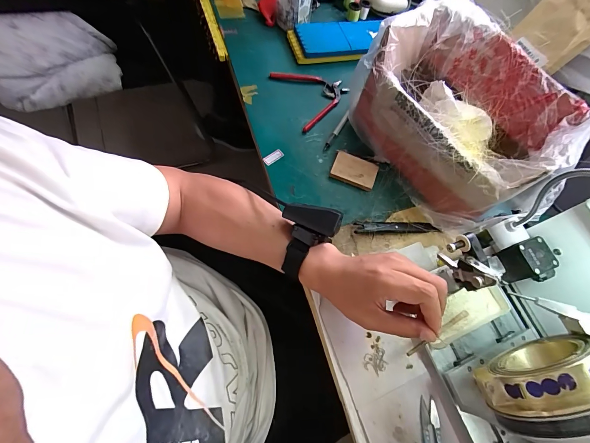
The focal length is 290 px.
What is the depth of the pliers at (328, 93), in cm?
53.7
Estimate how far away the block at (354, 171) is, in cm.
47.6
